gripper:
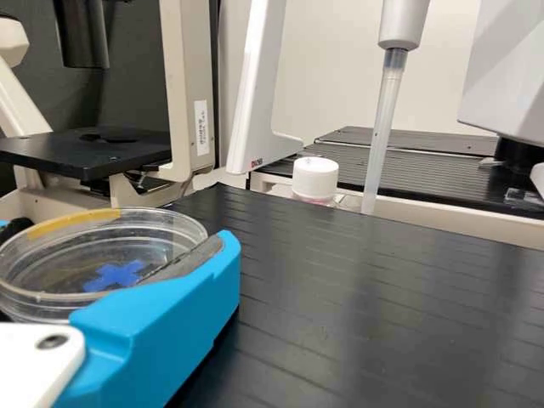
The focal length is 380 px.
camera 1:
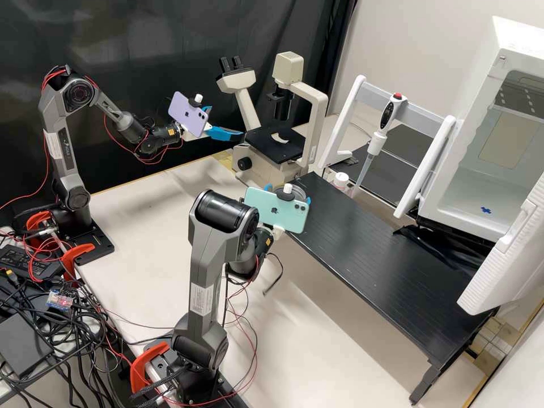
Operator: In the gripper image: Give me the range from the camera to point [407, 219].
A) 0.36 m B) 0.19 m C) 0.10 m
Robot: A
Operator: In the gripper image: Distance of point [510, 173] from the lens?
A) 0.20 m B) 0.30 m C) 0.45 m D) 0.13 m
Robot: C
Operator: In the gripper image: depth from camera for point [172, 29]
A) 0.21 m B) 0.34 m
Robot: B
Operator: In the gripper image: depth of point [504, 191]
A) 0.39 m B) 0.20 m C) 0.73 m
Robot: A
